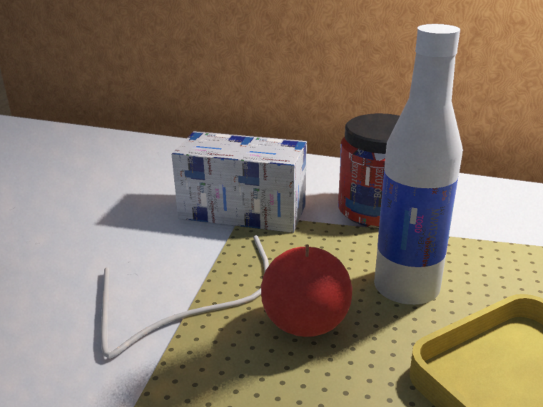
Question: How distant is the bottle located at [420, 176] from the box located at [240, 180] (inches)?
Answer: about 8.3 inches

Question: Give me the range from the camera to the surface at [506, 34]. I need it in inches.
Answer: about 28.2 inches

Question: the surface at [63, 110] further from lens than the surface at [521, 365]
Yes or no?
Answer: yes

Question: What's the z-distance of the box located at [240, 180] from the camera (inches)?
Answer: about 23.7 inches

